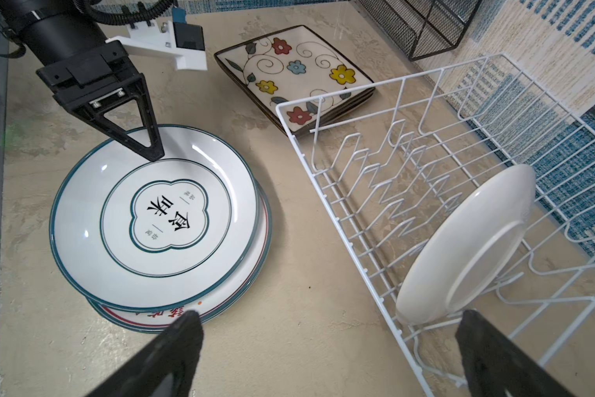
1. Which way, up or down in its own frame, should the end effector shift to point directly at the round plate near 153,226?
Go down.
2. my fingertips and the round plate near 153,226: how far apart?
I estimate 12.5 inches.
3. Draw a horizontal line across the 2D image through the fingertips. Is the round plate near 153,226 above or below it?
The round plate near 153,226 appears above the fingertips in the 2D image.
